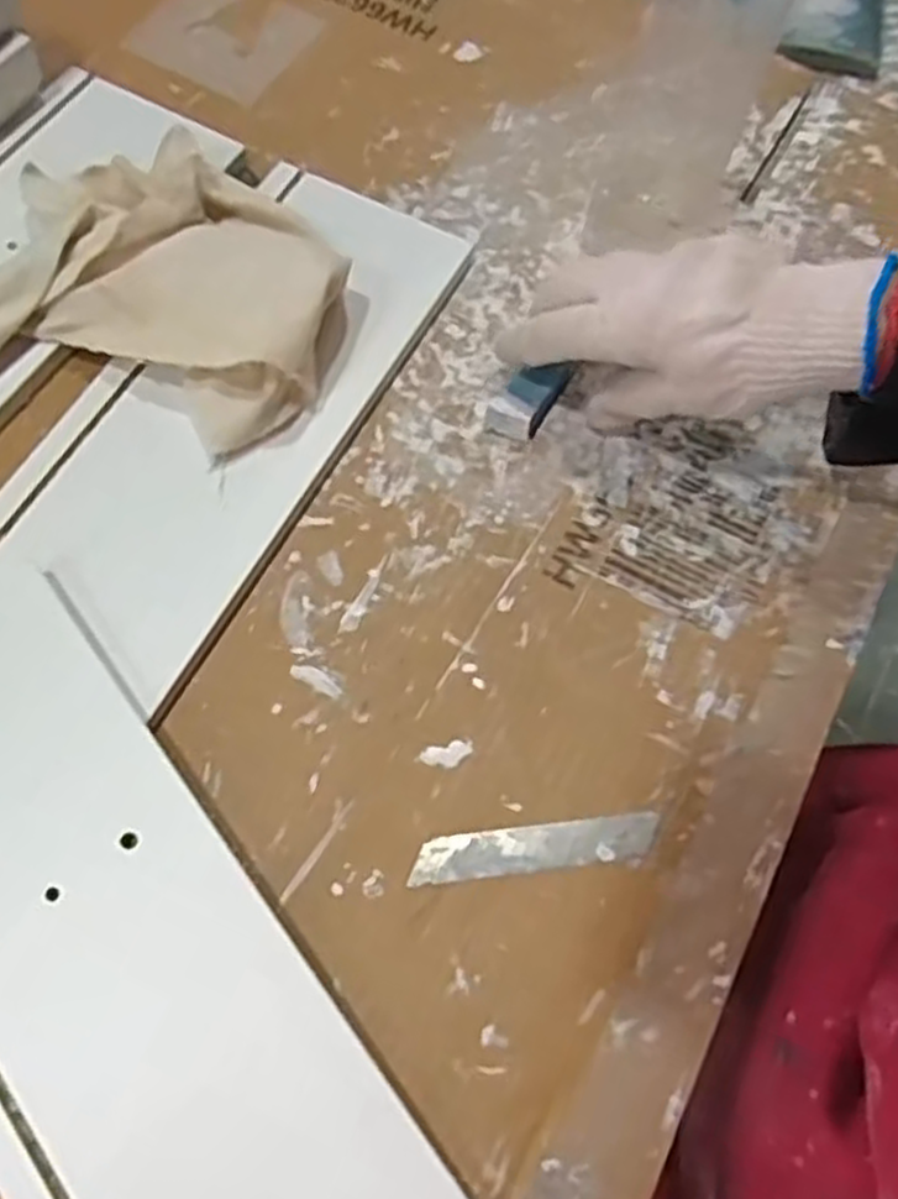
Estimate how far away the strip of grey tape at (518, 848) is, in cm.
37.9
